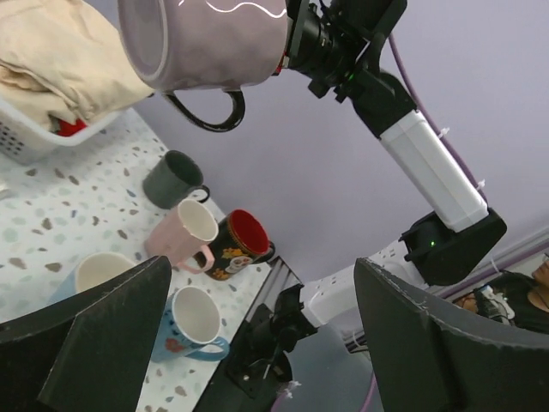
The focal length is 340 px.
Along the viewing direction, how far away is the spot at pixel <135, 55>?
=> 22.9 cm
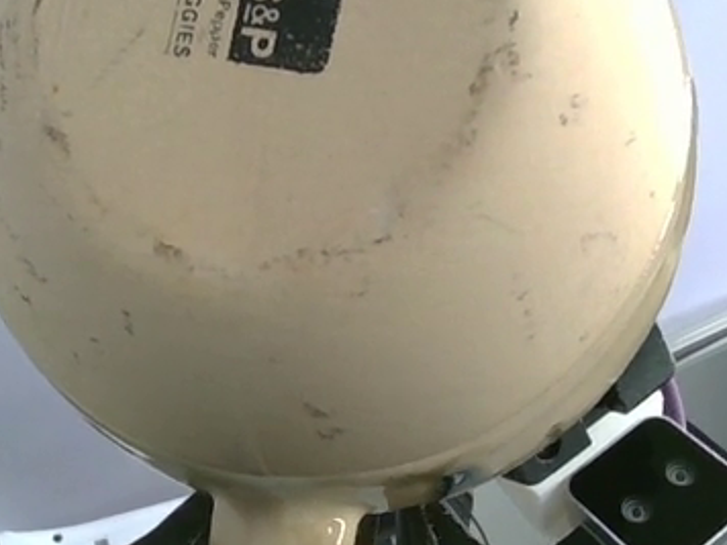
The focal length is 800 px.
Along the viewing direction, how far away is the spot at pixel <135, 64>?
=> 9.1 cm
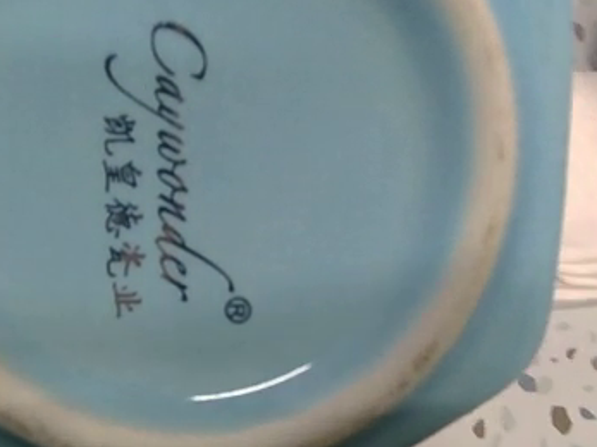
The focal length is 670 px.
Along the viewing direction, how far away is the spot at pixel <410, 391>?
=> 6.5 cm
